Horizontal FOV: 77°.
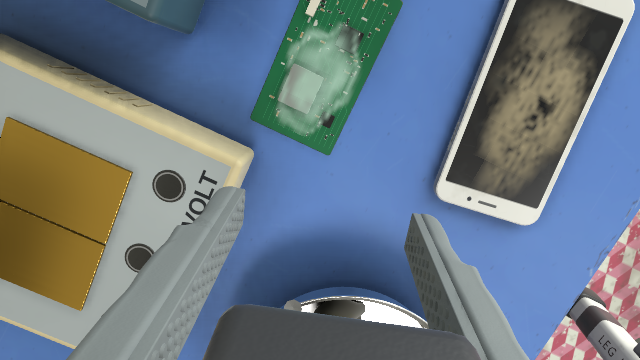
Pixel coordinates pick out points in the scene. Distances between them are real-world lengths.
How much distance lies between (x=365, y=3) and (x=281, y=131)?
0.293ft

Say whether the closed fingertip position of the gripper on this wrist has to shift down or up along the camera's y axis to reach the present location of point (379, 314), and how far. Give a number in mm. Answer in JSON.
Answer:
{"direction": "down", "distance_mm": 73}

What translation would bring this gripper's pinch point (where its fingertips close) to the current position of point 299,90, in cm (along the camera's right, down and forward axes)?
(-1.5, -7.0, 7.3)

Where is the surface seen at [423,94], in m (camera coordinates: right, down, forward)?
(0.063, -0.052, 0.244)

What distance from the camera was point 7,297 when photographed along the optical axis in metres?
0.231

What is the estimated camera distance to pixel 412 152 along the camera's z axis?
0.252 metres

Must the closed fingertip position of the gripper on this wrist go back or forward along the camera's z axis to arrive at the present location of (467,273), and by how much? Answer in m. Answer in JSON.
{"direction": "back", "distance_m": 0.044}

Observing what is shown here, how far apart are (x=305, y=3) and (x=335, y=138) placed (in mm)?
80

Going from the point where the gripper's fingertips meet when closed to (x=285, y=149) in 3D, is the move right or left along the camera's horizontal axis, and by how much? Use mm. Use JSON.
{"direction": "left", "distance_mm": 24}

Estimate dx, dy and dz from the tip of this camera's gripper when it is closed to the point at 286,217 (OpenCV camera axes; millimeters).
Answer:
(-25, 9, 96)

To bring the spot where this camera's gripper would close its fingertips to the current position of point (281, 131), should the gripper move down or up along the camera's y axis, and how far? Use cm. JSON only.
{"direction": "up", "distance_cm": 4.6}

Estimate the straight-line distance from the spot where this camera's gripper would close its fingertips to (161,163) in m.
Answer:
0.099

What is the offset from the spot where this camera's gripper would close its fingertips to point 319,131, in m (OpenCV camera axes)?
(-0.003, -0.046, 0.081)

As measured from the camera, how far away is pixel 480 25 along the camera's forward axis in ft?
0.768

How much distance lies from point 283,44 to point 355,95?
0.052 meters

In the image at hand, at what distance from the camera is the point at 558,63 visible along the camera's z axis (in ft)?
0.755

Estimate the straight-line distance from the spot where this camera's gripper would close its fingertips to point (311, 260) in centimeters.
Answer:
11.0

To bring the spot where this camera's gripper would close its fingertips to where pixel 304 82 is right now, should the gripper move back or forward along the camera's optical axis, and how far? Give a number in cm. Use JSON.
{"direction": "forward", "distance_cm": 7.1}

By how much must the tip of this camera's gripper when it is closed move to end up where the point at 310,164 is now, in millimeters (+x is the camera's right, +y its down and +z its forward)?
(-9, -26, 87)

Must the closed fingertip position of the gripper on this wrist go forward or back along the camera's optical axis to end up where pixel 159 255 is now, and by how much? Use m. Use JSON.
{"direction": "back", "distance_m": 0.057}
